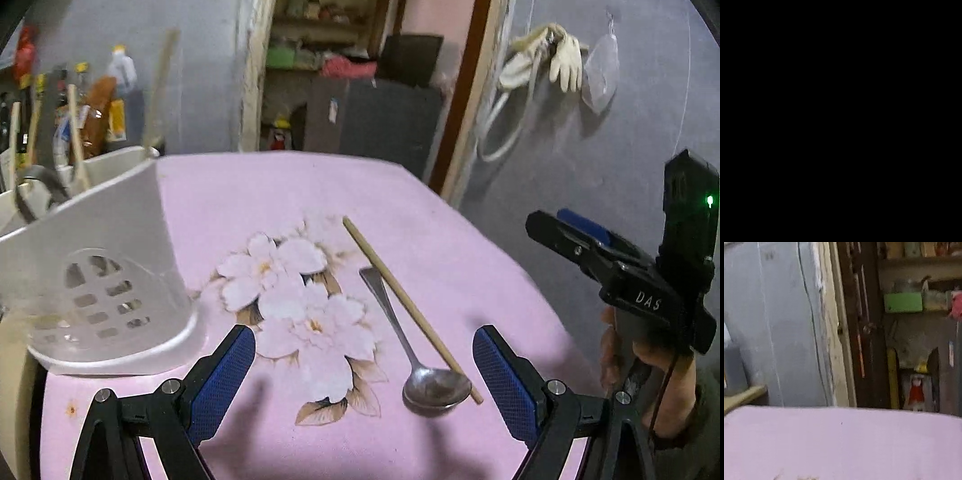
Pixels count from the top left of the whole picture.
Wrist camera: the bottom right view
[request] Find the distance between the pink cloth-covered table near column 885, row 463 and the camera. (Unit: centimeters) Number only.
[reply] 31.8
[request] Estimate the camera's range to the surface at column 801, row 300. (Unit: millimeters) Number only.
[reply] 747
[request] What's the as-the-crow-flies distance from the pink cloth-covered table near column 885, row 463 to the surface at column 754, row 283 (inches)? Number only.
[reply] 25.8
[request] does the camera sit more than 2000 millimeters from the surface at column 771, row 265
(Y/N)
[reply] N
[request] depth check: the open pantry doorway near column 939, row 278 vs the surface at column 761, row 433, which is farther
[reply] open pantry doorway near column 939, row 278
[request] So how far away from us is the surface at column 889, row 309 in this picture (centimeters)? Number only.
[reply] 180.7
